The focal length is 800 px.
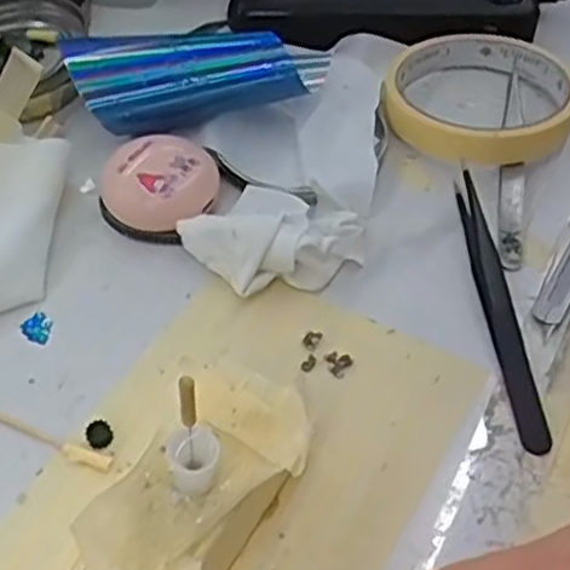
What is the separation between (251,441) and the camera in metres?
0.239

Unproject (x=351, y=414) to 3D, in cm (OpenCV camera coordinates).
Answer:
(2.3, 4.6, 28.5)

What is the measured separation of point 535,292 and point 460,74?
147 mm

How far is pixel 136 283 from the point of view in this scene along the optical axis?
0.322 m

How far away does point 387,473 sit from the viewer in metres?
0.271

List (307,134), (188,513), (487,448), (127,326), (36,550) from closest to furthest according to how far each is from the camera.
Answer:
1. (188,513)
2. (36,550)
3. (487,448)
4. (127,326)
5. (307,134)

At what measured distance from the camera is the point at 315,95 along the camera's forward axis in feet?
1.254

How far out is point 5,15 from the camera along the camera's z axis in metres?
0.413

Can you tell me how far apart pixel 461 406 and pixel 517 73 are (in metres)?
0.196

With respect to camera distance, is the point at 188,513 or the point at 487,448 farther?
the point at 487,448

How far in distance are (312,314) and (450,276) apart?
6.0 cm

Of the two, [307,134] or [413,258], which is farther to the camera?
[307,134]

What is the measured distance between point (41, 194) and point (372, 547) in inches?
7.67

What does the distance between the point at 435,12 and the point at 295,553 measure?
28.5 centimetres

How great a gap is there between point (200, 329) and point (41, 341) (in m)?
0.060

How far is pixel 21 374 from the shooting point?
0.292m

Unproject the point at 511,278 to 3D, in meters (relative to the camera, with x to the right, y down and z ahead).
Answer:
(0.090, -0.002, 0.324)

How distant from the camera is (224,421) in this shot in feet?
0.798

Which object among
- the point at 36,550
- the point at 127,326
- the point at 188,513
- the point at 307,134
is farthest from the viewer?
the point at 307,134

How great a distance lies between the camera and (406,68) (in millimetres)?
393

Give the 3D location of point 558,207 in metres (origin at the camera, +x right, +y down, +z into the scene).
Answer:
(0.120, -0.034, 0.356)

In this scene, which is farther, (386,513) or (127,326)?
(127,326)

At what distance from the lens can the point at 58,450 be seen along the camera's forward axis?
0.890 feet
